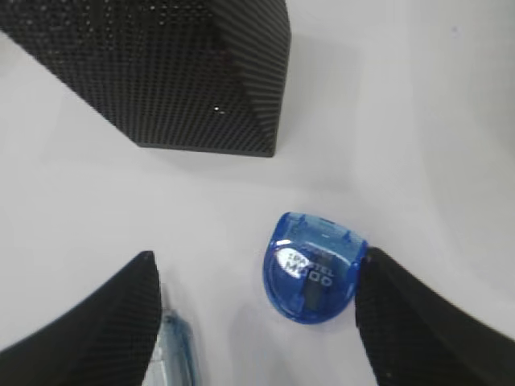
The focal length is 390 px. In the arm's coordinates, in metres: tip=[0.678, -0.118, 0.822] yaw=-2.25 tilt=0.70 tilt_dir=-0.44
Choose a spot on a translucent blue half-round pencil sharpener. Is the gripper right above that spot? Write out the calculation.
Translucent blue half-round pencil sharpener: at (312, 268)
Going straight down, the gripper lands at: (270, 264)
Gap right in the image ≈ 0.015 m
Gap up in the image ≈ -0.002 m
Image right, in the arm's axes = (cos(yaw), sin(yaw)) = (cos(-2.25), sin(-2.25)) = (-0.628, -0.778)
Image up, in the arm's axes = (-sin(yaw), cos(yaw)) = (0.778, -0.628)
Move = gap right · image right + gap up · image up = 0.015 · (-0.628, -0.778) + (-0.002) · (0.778, -0.628) = (-0.011, -0.010) m
Target = tip + move = (0.678, -0.118) + (-0.011, -0.010) = (0.667, -0.128) m
Distance to move = √((-0.011)² + (-0.010)²) = 0.015 m
Lined up (within 0.02 m)? 0.015 < 0.02, so yes
